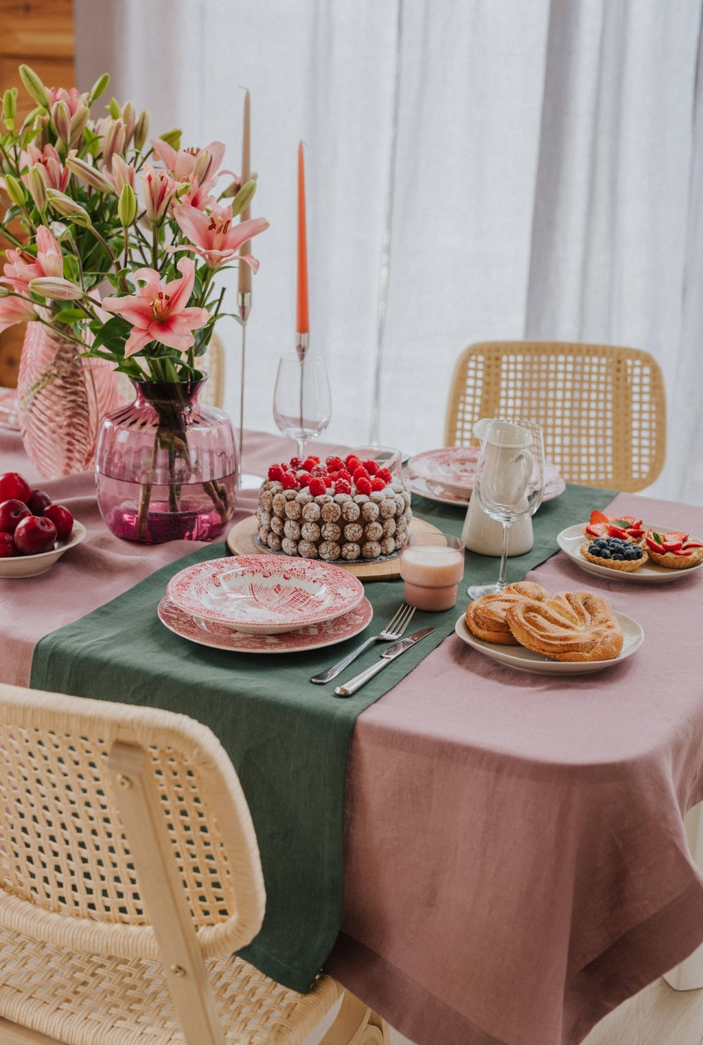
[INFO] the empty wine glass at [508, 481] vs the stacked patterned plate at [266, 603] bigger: The stacked patterned plate.
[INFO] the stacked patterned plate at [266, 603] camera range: 1.9 m.
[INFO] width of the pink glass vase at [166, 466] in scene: 0.2 m.
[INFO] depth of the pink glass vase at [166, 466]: 2.0 m.
